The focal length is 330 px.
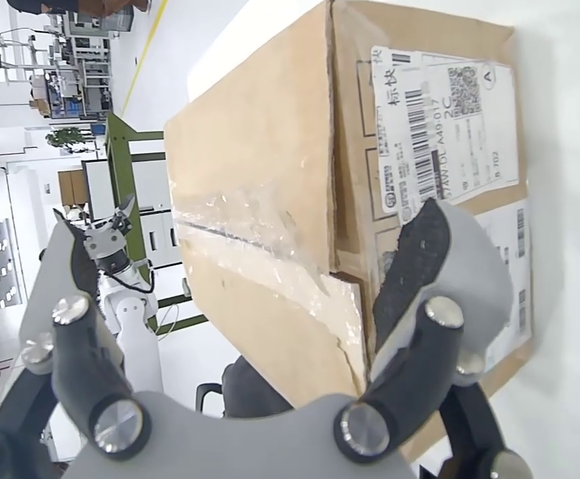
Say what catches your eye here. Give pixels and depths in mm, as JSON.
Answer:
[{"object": "smooth white paper label", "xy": [443, 130], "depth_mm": 170}]

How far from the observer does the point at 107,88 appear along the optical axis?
5030 mm

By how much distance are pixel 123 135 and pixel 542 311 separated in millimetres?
1066

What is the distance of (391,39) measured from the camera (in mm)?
143

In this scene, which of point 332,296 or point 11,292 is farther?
point 11,292

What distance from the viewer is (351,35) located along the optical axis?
0.427 ft

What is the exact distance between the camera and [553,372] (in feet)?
0.819

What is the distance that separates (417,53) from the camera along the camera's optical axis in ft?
0.502

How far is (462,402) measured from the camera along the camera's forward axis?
8.4cm

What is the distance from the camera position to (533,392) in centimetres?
26.5

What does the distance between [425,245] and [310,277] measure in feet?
0.301

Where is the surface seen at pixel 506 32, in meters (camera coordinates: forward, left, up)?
(0.197, -0.138, 0.130)

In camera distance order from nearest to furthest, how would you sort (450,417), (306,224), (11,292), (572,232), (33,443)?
(33,443) → (450,417) → (306,224) → (572,232) → (11,292)

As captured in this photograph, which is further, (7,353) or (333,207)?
(7,353)

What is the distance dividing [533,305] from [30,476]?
0.297m

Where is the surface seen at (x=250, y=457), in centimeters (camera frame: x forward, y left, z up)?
(5.8, 0.7, -3.8)

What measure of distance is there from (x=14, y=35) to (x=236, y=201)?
7009 millimetres

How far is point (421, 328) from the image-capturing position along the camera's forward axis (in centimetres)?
7.6
